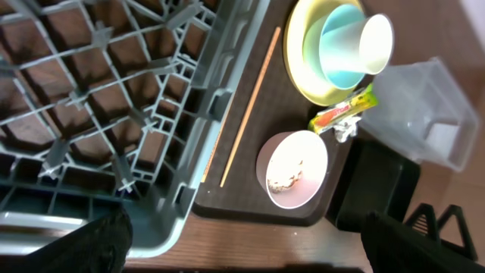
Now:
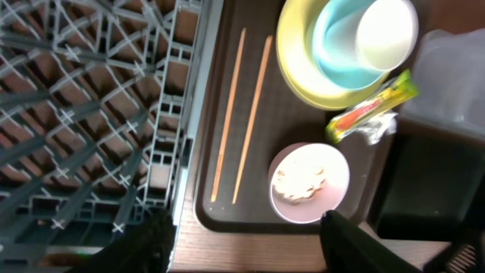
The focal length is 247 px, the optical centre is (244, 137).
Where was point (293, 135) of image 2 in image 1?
[282, 125]
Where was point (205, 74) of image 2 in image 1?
[255, 31]
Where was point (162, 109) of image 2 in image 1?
[176, 68]
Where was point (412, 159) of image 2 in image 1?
[360, 163]
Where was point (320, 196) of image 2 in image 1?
[297, 186]
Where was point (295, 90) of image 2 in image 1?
[292, 81]
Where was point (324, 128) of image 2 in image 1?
[308, 123]
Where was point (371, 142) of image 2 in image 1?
[341, 140]
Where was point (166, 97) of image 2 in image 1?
[181, 56]
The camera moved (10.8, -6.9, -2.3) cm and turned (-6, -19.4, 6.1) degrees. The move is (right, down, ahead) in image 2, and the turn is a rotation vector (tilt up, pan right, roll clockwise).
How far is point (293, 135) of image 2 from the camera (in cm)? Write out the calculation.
Same point in image 1: (282, 125)
Lens distortion: small
Corrected for the turn = (282, 125) rotated by (6, 19.4, -6.1) degrees = (374, 86)
Shift in x = 374 - 293 = 81 px
Pixels from centre = 374 - 244 = 130 px
Depth = (focal length × move right - pixels from centre × move ahead) / shift = (247 × 10.8 - 130 × (-2.3)) / 81 = (2667.6 - (-299)) / 81 = 2966.6 / 81 = 36.6 cm
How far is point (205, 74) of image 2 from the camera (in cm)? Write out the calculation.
Same point in image 1: (255, 31)
Lens distortion: small
Corrected for the turn = (255, 31) rotated by (6, 19.4, -6.1) degrees = (332, -16)
Shift in x = 332 - 205 = 127 px
Pixels from centre = 332 - 244 = 88 px
Depth = (focal length × move right - pixels from centre × move ahead) / shift = (247 × 10.8 - 88 × (-2.3)) / 127 = (2667.6 - (-202.4)) / 127 = 2870 / 127 = 22.6 cm
